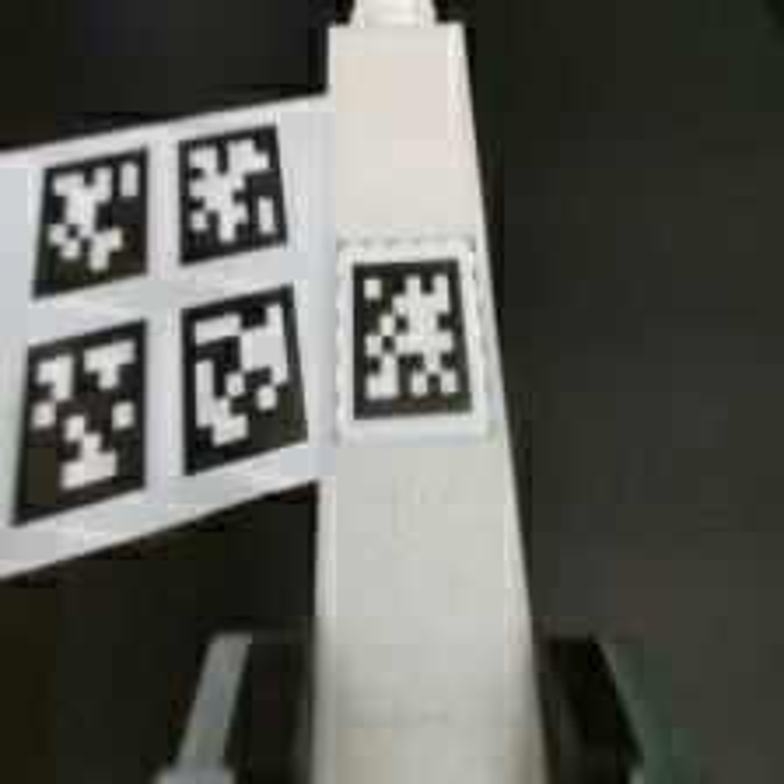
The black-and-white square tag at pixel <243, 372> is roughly 45mm across.
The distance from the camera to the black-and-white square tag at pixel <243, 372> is 230mm.
